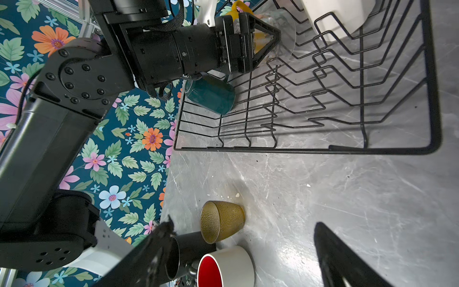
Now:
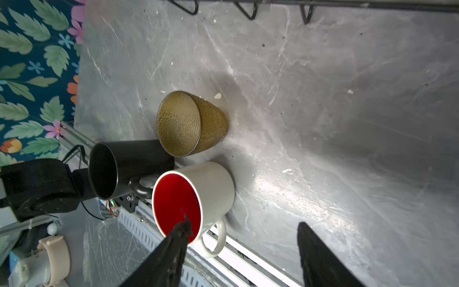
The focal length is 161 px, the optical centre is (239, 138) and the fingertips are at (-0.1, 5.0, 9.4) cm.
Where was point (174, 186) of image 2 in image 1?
[209, 268]
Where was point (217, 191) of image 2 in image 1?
[239, 273]
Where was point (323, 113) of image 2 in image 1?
[297, 202]
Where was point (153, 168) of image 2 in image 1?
[202, 253]
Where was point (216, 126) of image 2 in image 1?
[232, 219]
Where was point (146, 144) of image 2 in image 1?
[197, 235]
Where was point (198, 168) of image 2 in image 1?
[227, 252]
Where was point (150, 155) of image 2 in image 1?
[199, 243]
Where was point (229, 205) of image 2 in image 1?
[251, 286]
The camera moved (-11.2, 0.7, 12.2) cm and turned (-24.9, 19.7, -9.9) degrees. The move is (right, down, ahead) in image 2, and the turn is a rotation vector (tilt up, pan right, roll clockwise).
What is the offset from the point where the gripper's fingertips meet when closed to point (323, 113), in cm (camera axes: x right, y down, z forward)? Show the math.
Same point in image 1: (297, 202)
Lens distortion: small
With the camera's turn undone = (297, 202) rotated by (24.9, -19.7, 9.9) degrees = (232, 131)
Shift in x = 232 - 323 = -91 px
Pixels from centre = 232 - 239 = -7 px
Depth = (focal length × move right - pixels from centre × move ahead) / shift = (161 × (-11.2) - (-7) × 12.2) / (-91) = (-1803.2 - (-85.4)) / (-91) = -1717.8 / (-91) = 18.9 cm
Right of the camera ≈ 9.8 cm
Down from the camera ≈ -2.7 cm
From the fingertips = (right, down, depth) - fingertips = (9.8, -2.7, 18.9) - (-0.1, 5.0, 9.4) = (9.9, -7.7, 9.5) cm
Between the fingers? no
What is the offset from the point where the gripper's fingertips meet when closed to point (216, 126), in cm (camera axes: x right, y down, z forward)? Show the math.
Same point in image 1: (232, 219)
Lens distortion: small
With the camera's turn undone = (232, 219) rotated by (24.9, -19.7, 9.9) degrees = (169, 139)
Shift in x = 169 - 216 = -47 px
Pixels from centre = 169 - 239 = -70 px
Depth = (focal length × move right - pixels from centre × move ahead) / shift = (161 × (-11.2) - (-70) × 12.2) / (-47) = (-1803.2 - (-854)) / (-47) = -949.2 / (-47) = 20.2 cm
Right of the camera = (x - centre x) × depth / focal length = (216 - 239) × 20.2 / 161 = -2.9 cm
Down from the camera = (y - centre y) × depth / focal length = (126 - 138) × 20.2 / 161 = -1.5 cm
From the fingertips = (right, down, depth) - fingertips = (-2.9, -1.5, 20.2) - (-0.1, 5.0, 9.4) = (-2.8, -6.5, 10.8) cm
Between the fingers? no
